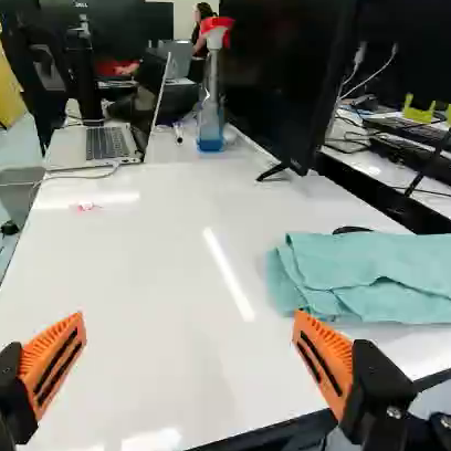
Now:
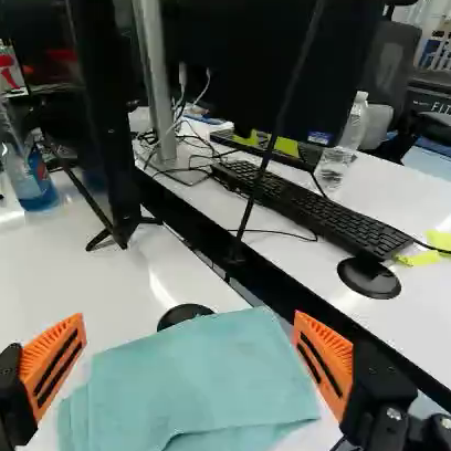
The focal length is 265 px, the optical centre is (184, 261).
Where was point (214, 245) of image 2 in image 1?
[377, 200]
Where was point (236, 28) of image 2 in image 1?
[439, 7]
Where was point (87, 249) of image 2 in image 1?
[258, 180]
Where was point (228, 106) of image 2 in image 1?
[410, 80]
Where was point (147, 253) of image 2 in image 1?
[312, 191]
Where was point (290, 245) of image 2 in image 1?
out of view
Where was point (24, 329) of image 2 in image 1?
[222, 214]
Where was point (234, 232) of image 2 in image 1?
[402, 190]
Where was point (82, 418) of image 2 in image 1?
[292, 259]
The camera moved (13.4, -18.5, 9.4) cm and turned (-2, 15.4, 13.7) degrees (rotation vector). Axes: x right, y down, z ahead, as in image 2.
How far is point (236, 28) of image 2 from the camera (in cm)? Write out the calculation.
Match in image 1: (439, 7)
Lens distortion: too large to triangulate
Estimated depth ≈ 47.6 cm
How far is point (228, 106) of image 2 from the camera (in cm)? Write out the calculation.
Match in image 1: (410, 80)
Lens distortion: too large to triangulate
Estimated depth ≈ 57.3 cm
